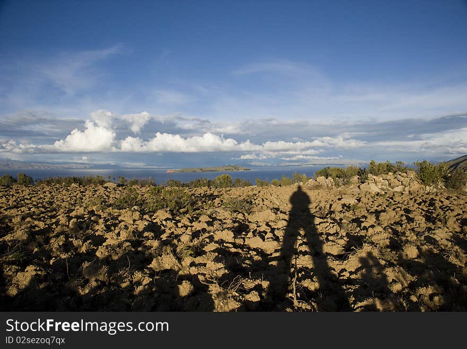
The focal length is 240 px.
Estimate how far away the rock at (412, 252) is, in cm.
491.4
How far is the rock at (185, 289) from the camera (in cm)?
377.1
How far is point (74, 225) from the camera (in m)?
6.13
